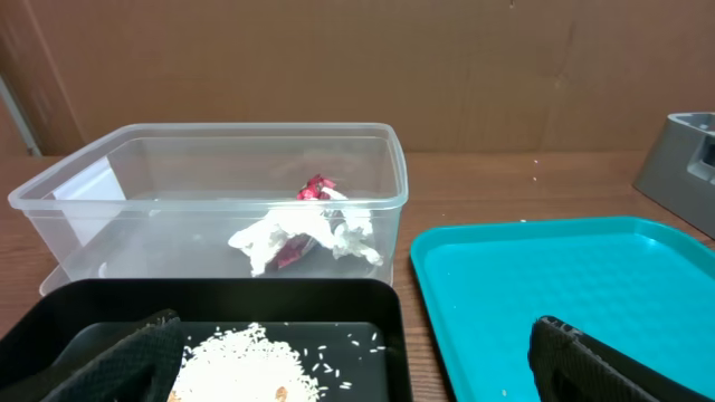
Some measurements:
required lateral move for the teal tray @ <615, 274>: Right
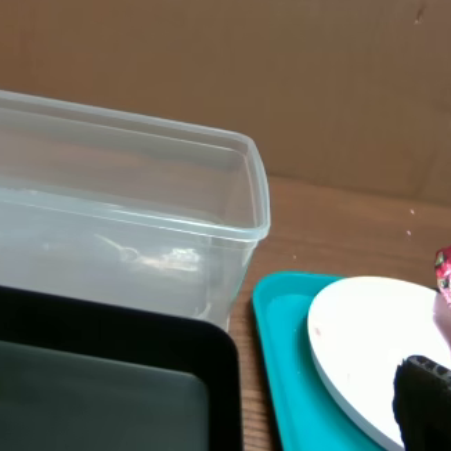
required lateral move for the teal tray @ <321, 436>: Right
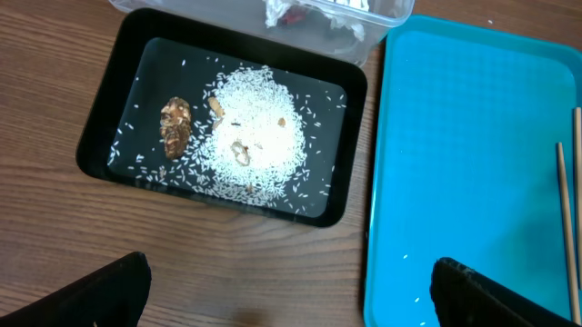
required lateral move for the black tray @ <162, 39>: Left
